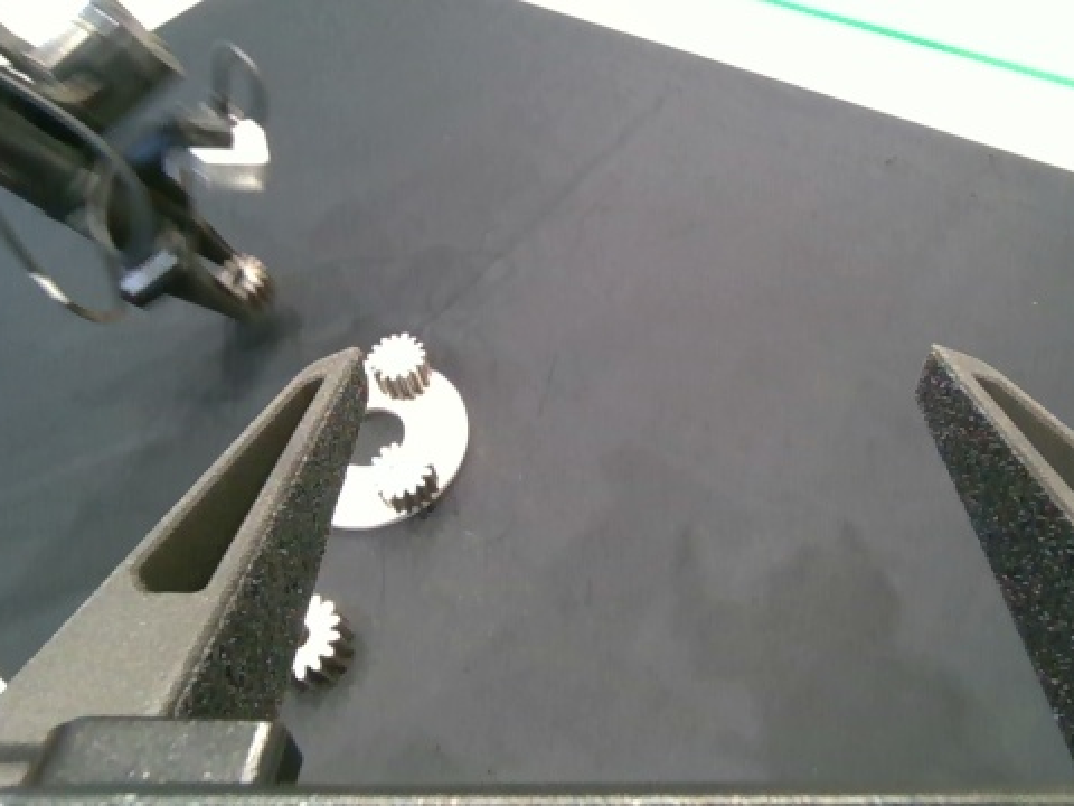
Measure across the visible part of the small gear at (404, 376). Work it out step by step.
Actual size: about 5.0 cm
Opposite edges: (385, 338), (415, 398)
Apparent size = sqrt((415 - 385)^2 + (398 - 338)^2) = 67 px
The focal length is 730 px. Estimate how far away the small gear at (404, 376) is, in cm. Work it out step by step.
Distance from the camera = focal length * actual size / apparent size = 730 * 5.0 / 67 = 54.5 cm
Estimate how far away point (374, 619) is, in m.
0.457
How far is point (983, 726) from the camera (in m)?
0.405
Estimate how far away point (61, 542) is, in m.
0.501
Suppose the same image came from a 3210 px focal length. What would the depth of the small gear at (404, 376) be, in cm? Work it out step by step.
Distance from the camera = focal length * actual size / apparent size = 3210 * 5.0 / 67 = 239.6 cm
